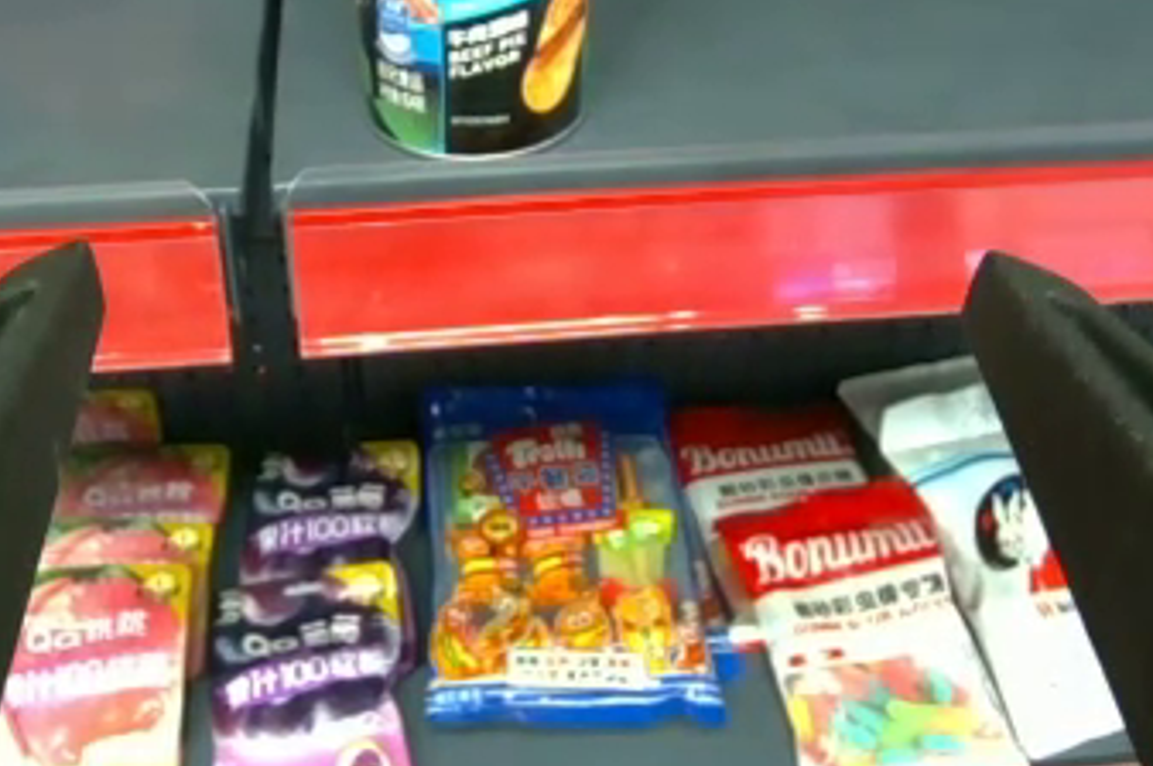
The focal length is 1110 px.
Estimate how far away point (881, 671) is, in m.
0.619
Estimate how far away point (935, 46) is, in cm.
34.8
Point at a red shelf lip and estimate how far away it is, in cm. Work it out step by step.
Pixel: (453, 271)
Endpoints: (919, 173), (928, 313)
Apparent size = √((928 − 919)² + (313 − 173)²) = 140 px
True size ≈ 3.9 cm
Depth = focal length × true size / apparent size = 1110 × 3.9 / 140 = 30.9 cm
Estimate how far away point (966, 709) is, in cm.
61.3
